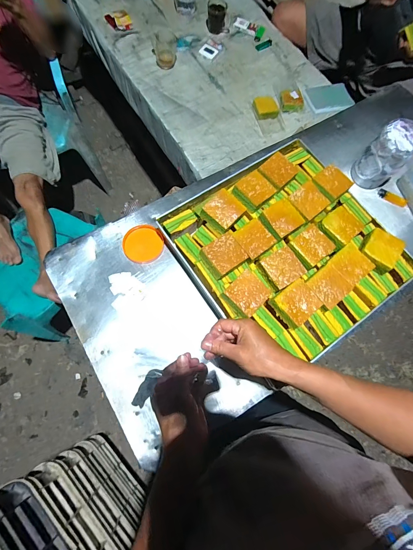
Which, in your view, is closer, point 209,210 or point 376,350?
point 209,210

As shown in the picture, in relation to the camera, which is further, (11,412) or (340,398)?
(11,412)

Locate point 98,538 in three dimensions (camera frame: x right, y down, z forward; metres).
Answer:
(-0.268, 0.656, 0.689)

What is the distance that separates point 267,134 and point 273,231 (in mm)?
529

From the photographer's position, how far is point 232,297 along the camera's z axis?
1.791 feet

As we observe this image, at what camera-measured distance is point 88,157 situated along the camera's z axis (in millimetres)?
1397

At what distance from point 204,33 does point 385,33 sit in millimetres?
684

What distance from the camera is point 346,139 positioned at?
0.832m

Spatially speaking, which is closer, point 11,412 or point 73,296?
point 73,296

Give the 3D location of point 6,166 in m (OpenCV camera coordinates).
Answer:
(-0.801, -0.436, 1.110)

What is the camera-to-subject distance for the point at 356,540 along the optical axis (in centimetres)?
21.4

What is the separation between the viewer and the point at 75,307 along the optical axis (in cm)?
63.1

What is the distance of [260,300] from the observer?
55.0cm

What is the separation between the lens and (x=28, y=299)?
1.024m

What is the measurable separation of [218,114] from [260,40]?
1.511 ft

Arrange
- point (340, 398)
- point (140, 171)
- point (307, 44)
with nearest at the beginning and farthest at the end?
point (340, 398) → point (307, 44) → point (140, 171)

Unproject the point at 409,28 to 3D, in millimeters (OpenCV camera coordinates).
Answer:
(660, -805, 902)

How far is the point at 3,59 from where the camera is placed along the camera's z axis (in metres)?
1.116

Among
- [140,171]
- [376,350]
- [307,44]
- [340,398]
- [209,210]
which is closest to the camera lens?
[340,398]

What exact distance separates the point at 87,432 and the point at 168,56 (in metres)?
1.593

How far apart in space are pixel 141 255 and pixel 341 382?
1.617 ft

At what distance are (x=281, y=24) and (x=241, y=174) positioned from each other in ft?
3.293

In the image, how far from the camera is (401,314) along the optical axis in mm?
1450
